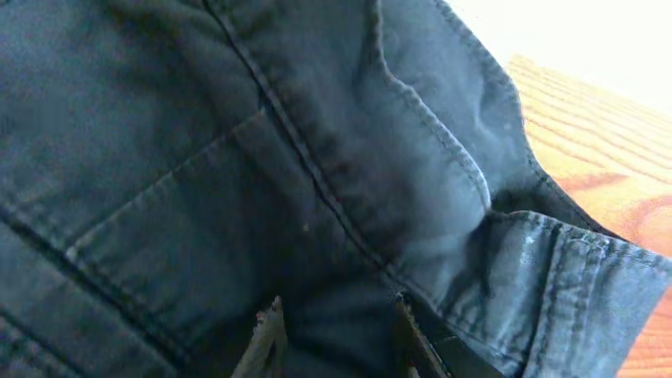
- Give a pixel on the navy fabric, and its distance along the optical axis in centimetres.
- (314, 158), 14 cm
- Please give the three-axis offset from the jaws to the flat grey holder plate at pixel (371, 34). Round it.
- No flat grey holder plate in view
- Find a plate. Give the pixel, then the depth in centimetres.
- Not in this picture
